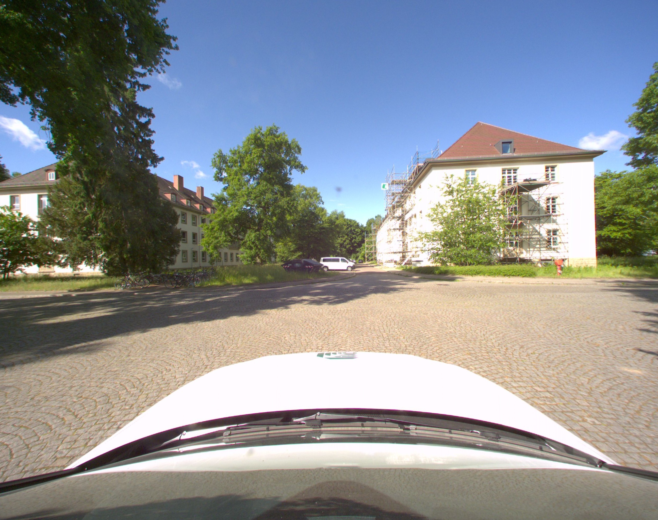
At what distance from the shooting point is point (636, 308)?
6.62 meters

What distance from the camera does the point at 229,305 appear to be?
28.7 ft

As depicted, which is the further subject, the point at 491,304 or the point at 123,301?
the point at 123,301

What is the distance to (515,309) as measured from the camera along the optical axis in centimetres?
696

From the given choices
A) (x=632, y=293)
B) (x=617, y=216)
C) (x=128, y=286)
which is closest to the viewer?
(x=632, y=293)

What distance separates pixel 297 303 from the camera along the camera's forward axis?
879 cm

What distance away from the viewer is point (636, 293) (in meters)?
8.86

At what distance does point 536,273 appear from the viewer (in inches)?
627

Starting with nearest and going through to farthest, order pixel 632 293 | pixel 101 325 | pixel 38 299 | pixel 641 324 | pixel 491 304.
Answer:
pixel 641 324 < pixel 101 325 < pixel 491 304 < pixel 632 293 < pixel 38 299

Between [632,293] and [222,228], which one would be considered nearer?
[632,293]

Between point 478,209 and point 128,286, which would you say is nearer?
point 128,286

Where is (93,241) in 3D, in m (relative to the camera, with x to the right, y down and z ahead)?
(-19.40, -1.38, 19.92)

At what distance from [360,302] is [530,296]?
6289 millimetres

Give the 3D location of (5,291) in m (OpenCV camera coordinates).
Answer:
(-23.05, 2.28, 17.32)

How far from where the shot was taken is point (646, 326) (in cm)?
509

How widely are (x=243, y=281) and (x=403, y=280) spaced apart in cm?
1127

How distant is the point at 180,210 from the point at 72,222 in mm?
26296

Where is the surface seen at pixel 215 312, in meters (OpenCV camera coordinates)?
(-3.61, 1.64, 7.56)

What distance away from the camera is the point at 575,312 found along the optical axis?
640 centimetres

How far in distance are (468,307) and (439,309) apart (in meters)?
0.99

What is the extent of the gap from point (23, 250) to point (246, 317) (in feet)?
102

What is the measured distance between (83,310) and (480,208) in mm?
24915

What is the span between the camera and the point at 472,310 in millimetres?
6908
